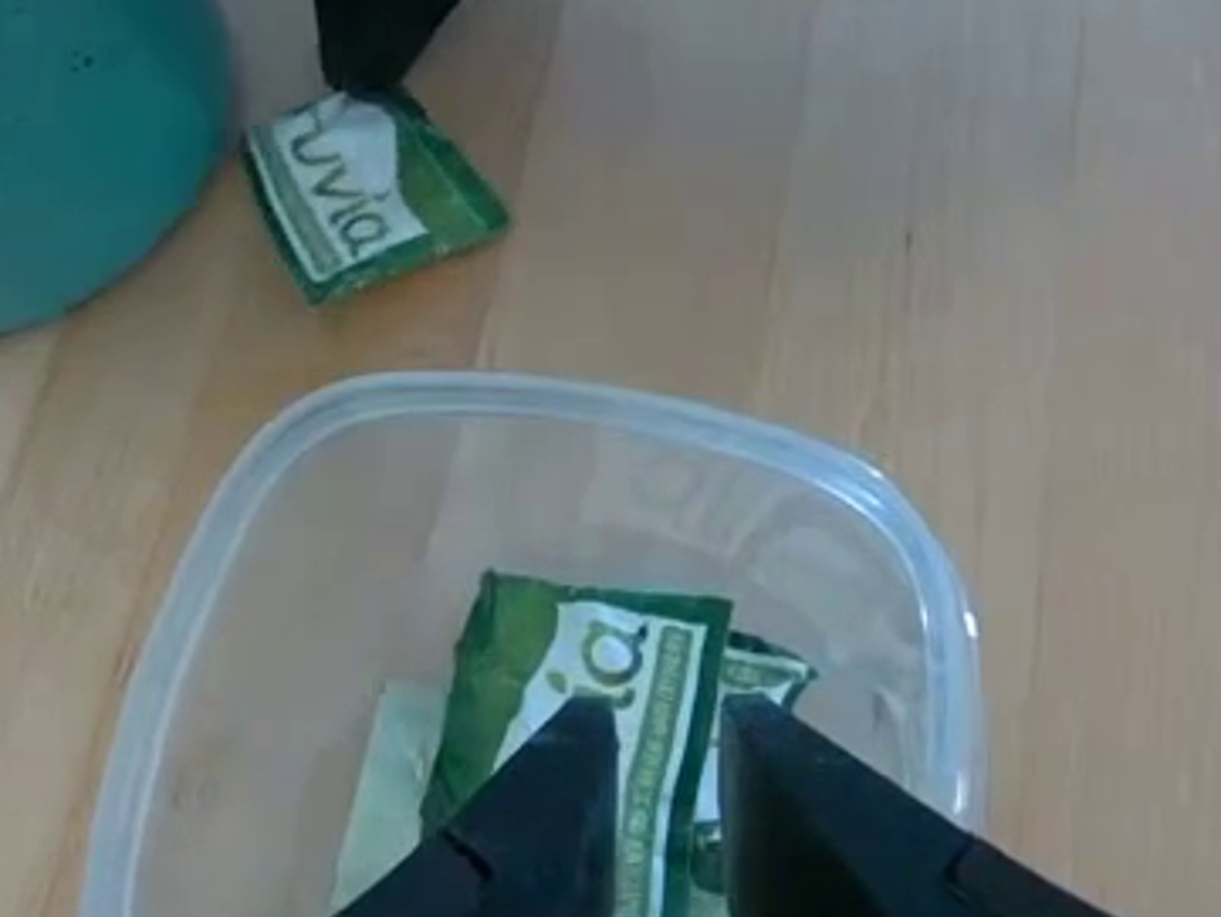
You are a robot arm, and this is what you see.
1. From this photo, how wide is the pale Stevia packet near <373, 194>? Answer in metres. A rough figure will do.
It's about 0.04 metres across.
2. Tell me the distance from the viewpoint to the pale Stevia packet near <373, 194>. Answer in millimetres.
Roughly 199 millimetres from the viewpoint.
